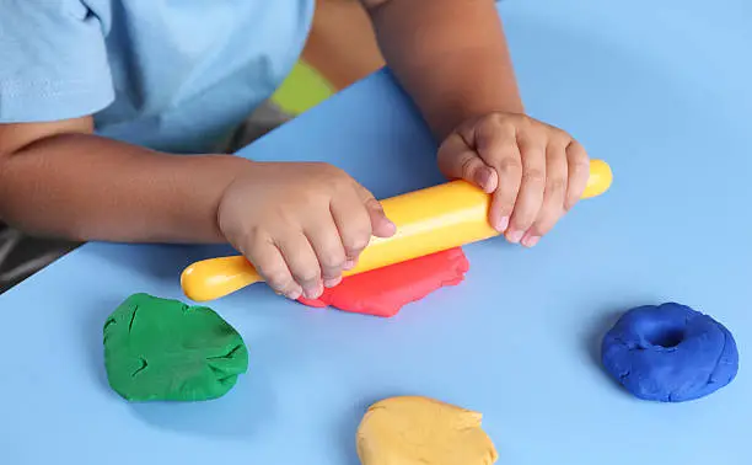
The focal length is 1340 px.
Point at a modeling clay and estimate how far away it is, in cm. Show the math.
Pixel: (395, 284)
Edges: (302, 303), (468, 263)
Size in the image = √((468 − 302)² + (303 − 263)²) = 171 px
Actual size ≈ 7.9 cm
Depth = focal length × actual size / size in the image = 1340 × 7.9 / 171 = 61.9 cm
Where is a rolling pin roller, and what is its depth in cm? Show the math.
Pixel: (409, 241)
Edges: (184, 289), (608, 175)
Size in the image = √((608 − 184)² + (289 − 175)²) = 439 px
Actual size ≈ 19.8 cm
Depth = focal length × actual size / size in the image = 1340 × 19.8 / 439 = 60.4 cm
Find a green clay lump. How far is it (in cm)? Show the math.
Pixel: (171, 351)
Edges: (105, 341), (247, 363)
Size in the image = √((247 − 105)² + (363 − 341)²) = 144 px
Actual size ≈ 6.2 cm
Depth = focal length × actual size / size in the image = 1340 × 6.2 / 144 = 57.7 cm
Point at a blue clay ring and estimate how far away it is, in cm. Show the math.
Pixel: (670, 353)
Edges: (601, 347), (737, 361)
Size in the image = √((737 − 601)² + (361 − 347)²) = 137 px
Actual size ≈ 6.0 cm
Depth = focal length × actual size / size in the image = 1340 × 6.0 / 137 = 58.7 cm
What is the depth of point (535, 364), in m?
0.600
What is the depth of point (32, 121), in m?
0.649
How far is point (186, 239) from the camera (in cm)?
63.1
